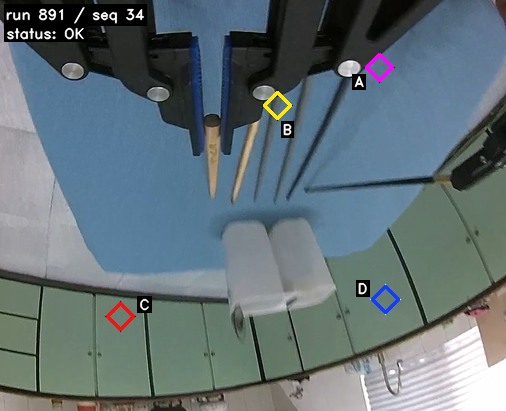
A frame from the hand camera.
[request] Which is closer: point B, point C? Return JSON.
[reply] {"result": "point B"}
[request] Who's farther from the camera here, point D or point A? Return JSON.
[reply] {"result": "point D"}
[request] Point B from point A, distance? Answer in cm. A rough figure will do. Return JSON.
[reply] {"result_cm": 12}
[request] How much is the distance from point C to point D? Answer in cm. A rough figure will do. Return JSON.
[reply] {"result_cm": 168}
